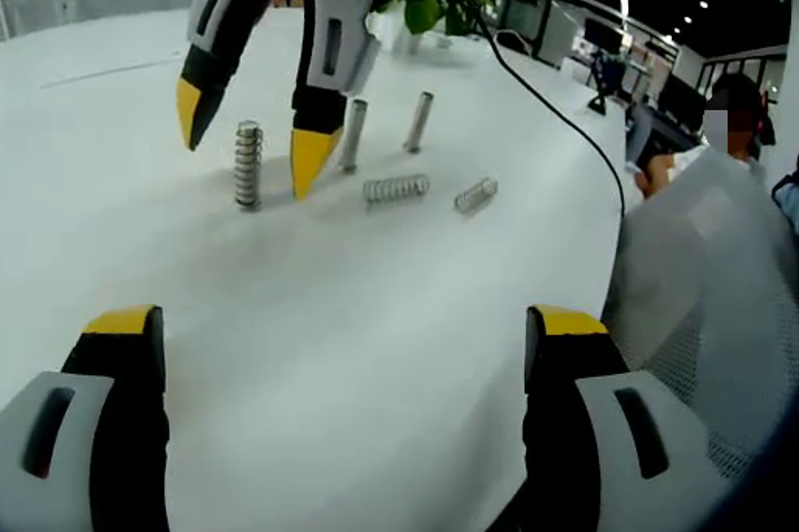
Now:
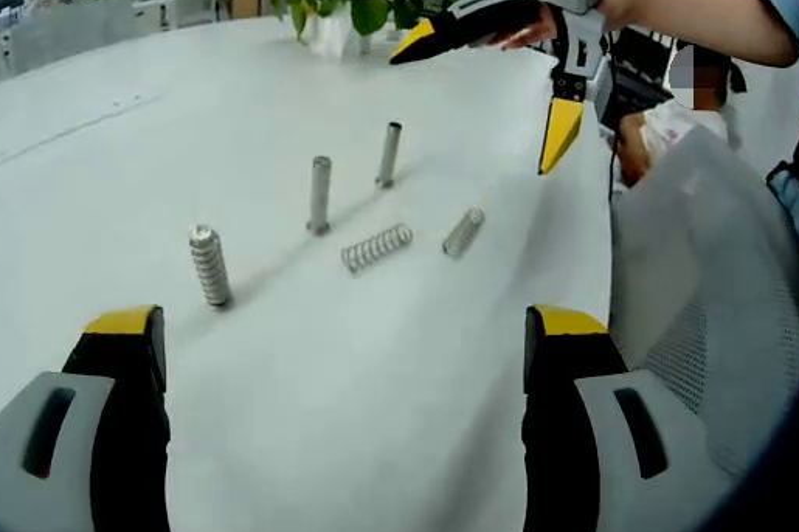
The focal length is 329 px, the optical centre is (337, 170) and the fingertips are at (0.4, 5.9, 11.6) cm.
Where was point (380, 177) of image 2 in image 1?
[408, 142]
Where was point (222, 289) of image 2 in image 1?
[254, 189]
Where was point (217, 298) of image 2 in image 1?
[247, 196]
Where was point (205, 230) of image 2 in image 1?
[253, 123]
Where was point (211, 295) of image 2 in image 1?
[242, 191]
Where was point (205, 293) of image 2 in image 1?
[237, 190]
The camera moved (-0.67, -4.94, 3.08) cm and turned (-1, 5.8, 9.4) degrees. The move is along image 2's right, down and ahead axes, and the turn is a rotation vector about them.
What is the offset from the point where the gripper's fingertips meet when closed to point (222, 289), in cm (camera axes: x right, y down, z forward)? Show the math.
Same point in image 1: (254, 189)
Lens distortion: too large to triangulate
Estimated depth ≈ 16.7 cm
Right of the camera ≈ -6.4 cm
Down from the camera ≈ 6.6 cm
From the fingertips = (right, down, depth) − fingertips = (-6.4, 6.6, 16.7) − (0.4, 5.9, 11.6) = (-6.8, 0.7, 5.1) cm
Would closing now pinch that exact spot? no
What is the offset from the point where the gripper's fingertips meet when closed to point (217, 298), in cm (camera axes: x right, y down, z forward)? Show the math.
Same point in image 1: (247, 196)
Lens distortion: too large to triangulate
Estimated depth ≈ 16.8 cm
Right of the camera ≈ -6.8 cm
Down from the camera ≈ 7.3 cm
From the fingertips = (right, down, depth) − fingertips = (-6.8, 7.3, 16.8) − (0.4, 5.9, 11.6) = (-7.2, 1.4, 5.2) cm
Would closing now pinch that exact spot? no
